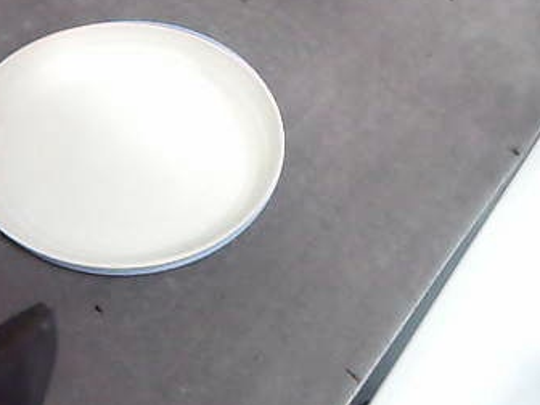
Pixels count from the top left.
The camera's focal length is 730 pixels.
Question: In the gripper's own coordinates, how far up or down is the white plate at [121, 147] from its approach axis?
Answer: 10.6 centimeters down

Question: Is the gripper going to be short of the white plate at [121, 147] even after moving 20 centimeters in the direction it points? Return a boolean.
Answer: true

